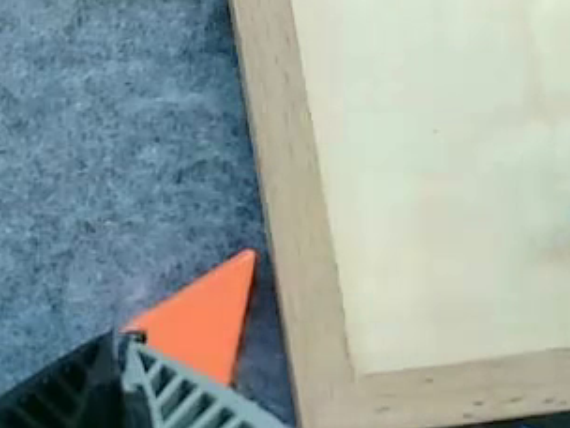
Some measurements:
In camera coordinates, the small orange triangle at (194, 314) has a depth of one hundred thirty-three millimetres.
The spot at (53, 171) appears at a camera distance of one hundred forty-four millimetres.
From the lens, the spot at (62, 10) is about one hundred fifty millimetres away.
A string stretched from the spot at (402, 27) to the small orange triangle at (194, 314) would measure sixty-two millimetres.
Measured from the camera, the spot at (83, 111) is one hundred forty-seven millimetres away.
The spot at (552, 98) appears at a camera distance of one hundred fifty-three millimetres.
